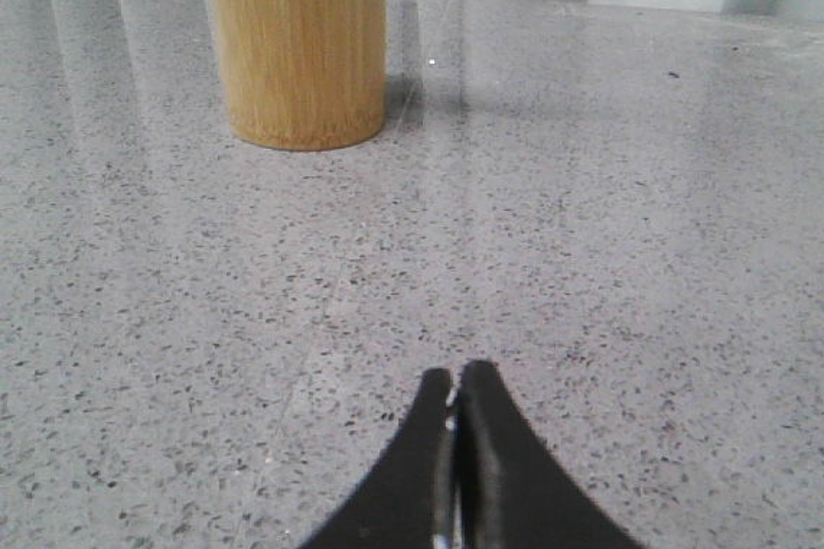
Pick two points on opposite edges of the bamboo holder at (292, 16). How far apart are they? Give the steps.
Real span ≈ 7.9 cm
Opposite edges: (212, 23), (386, 23)
Span in pixels = 386 - 212 = 174 px
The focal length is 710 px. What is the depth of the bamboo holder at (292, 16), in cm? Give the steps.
Depth = focal length * real span / span in pixels = 710 * 7.9 / 174 = 32.2 cm
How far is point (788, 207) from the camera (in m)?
0.319
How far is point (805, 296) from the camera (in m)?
0.258
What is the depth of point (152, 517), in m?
0.166
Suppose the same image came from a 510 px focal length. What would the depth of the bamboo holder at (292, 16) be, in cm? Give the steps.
Depth = focal length * real span / span in pixels = 510 * 7.9 / 174 = 23.2 cm
